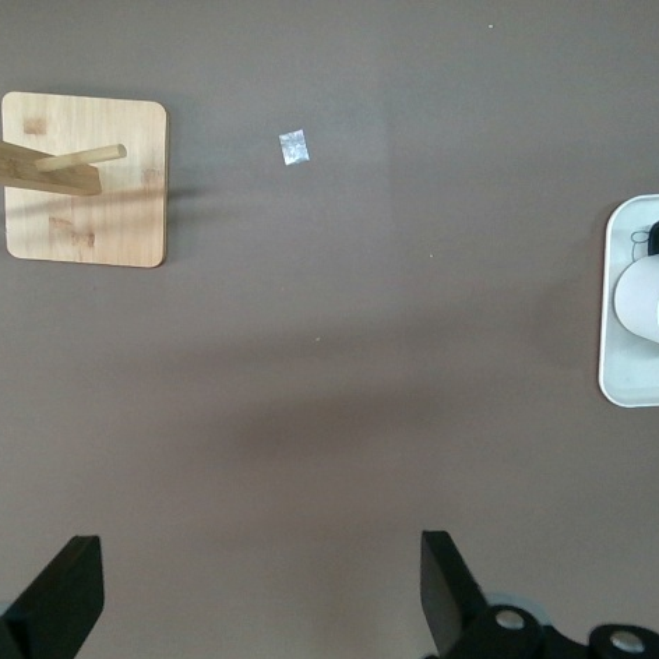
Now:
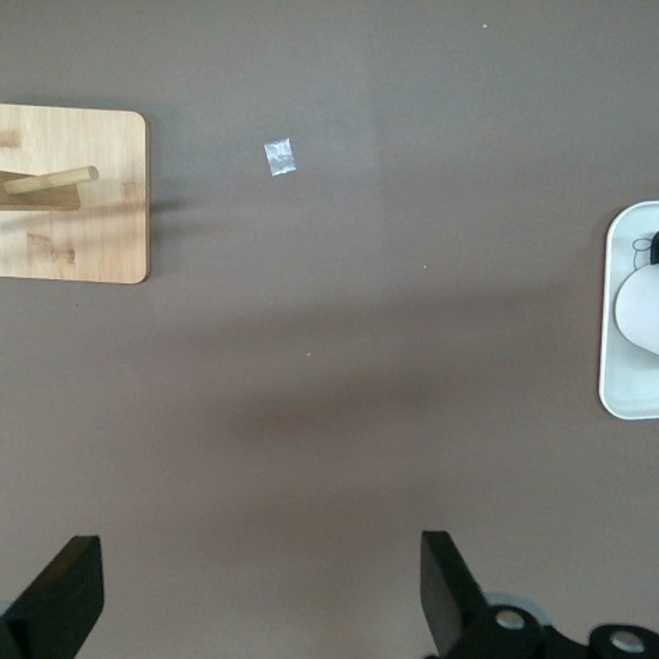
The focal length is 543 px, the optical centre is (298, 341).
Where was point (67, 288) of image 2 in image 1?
[86, 271]
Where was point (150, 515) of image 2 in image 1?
[159, 496]
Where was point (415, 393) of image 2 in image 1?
[420, 378]
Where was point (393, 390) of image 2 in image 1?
[398, 375]
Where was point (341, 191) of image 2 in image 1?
[351, 182]
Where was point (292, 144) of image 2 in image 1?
[305, 135]
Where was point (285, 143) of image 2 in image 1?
[299, 134]
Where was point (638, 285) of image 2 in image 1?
[636, 275]
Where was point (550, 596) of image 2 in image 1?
[551, 583]
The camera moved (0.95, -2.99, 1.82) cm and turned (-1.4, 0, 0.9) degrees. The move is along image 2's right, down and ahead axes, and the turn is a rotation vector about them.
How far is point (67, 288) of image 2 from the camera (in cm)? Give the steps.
Same point in image 1: (86, 271)
Lens distortion: small
Corrected for the turn = (86, 271) rotated by (1.4, 0, -0.9) degrees = (84, 261)
Disparity in y = 261 − 288 = -27 px
Pixels from centre = 261 − 341 = -80 px
Depth = (focal length × move down − pixels from centre × move ahead) ÷ disparity = (543 × (-2.99) − (-80) × 1.82) ÷ (-27) = (-1623.57 − (-145.6)) ÷ (-27) = -1477.97 ÷ (-27) = 54.7 cm
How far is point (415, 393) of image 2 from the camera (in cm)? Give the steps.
Same point in image 1: (420, 378)
Lens distortion: small
Corrected for the turn = (420, 378) rotated by (1.4, 0, -0.9) degrees = (420, 363)
Disparity in y = 363 − 393 = -30 px
Pixels from centre = 363 − 341 = 22 px
Depth = (focal length × move down − pixels from centre × move ahead) ÷ disparity = (543 × (-2.99) − 22 × 1.82) ÷ (-30) = (-1623.57 − 40.04) ÷ (-30) = -1663.61 ÷ (-30) = 55.5 cm
